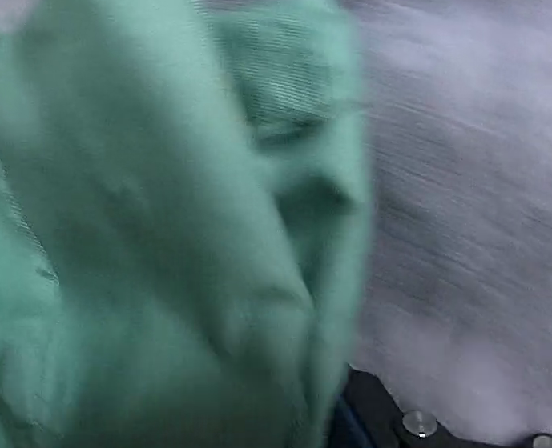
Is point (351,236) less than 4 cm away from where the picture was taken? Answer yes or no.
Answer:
no
